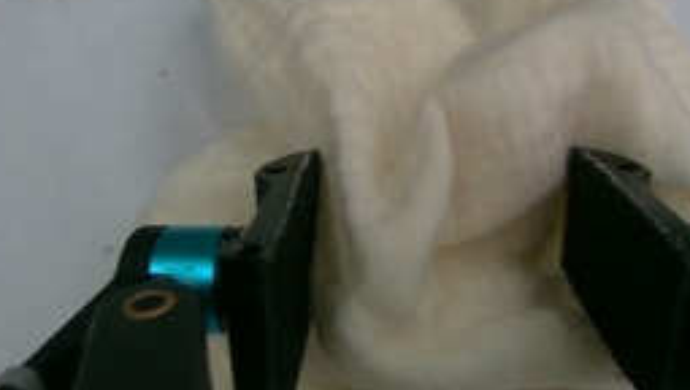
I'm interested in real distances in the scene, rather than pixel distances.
(1) Compute the norm of the vector from pixel 290,17 to pixel 596,353.
Solution: 0.092 meters
(2) Of the two, pixel 596,353 and pixel 174,12, which is closest to the camera?
Solution: Pixel 596,353
(3) Check if pixel 242,112 is closer to camera than pixel 290,17. True or false?
Solution: False
